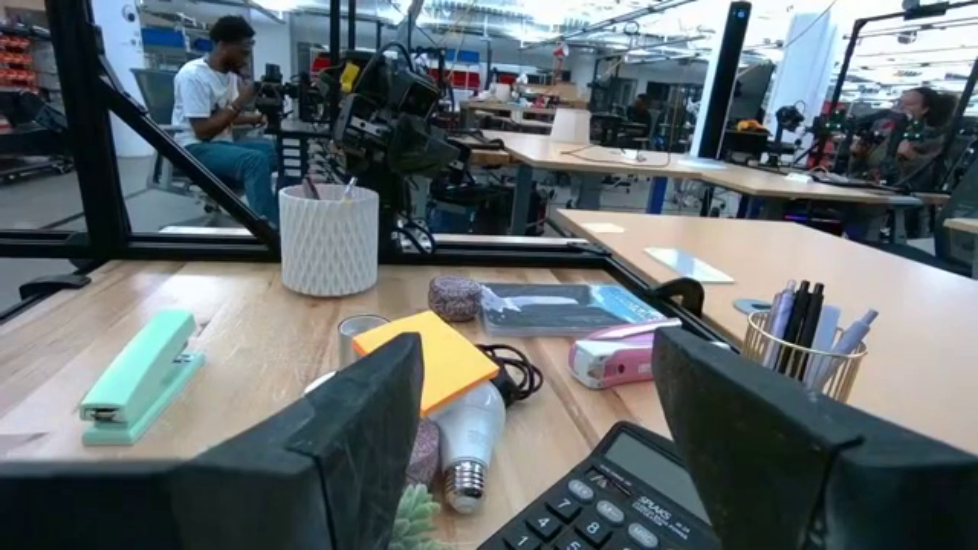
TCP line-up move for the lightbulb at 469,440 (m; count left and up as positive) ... 0.024, -0.157
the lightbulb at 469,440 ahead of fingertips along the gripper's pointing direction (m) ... 0.164
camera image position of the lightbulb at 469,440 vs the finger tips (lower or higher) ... lower
